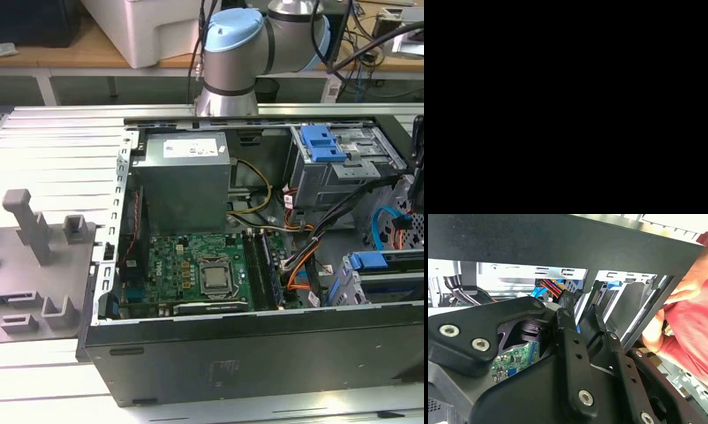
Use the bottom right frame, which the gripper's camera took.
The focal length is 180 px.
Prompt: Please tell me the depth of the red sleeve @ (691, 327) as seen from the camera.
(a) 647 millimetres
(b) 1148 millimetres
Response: (a) 647 millimetres

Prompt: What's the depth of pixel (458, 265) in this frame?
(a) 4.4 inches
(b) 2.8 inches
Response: (a) 4.4 inches

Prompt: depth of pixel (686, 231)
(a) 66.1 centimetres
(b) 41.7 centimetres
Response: (b) 41.7 centimetres

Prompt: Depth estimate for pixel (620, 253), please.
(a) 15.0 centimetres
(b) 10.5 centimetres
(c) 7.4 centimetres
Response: (a) 15.0 centimetres

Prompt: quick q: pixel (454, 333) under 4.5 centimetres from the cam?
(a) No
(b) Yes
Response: (a) No

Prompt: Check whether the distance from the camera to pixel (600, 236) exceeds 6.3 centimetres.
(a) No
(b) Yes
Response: (b) Yes

